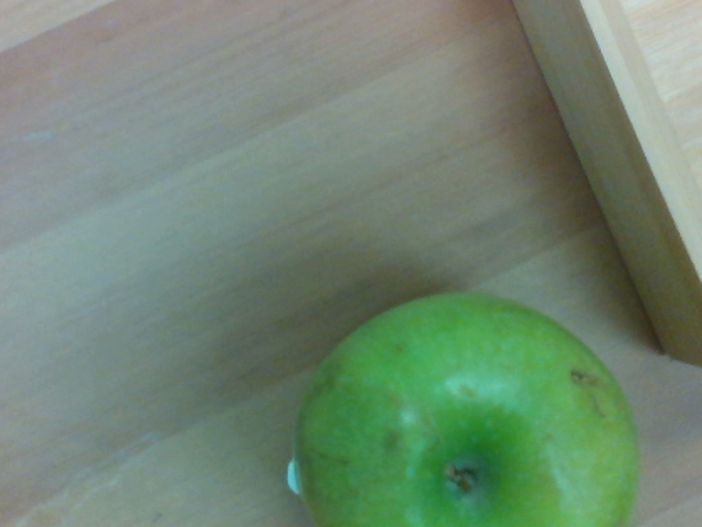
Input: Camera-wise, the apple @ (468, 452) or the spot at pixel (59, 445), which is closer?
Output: Going with the apple @ (468, 452).
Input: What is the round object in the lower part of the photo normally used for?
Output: It is normally eaten as food.
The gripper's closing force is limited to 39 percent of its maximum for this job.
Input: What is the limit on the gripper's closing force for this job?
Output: The closing force is limited to 39 percent of the gripper's maximum.
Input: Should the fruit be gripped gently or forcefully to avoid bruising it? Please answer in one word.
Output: Gently
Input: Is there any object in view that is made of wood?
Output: Yes, there is.
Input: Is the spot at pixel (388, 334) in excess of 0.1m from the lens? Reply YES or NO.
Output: YES
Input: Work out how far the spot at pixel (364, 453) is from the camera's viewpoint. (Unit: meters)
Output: 0.192m or so.
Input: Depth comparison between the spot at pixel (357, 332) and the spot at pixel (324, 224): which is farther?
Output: Farther: the spot at pixel (324, 224)
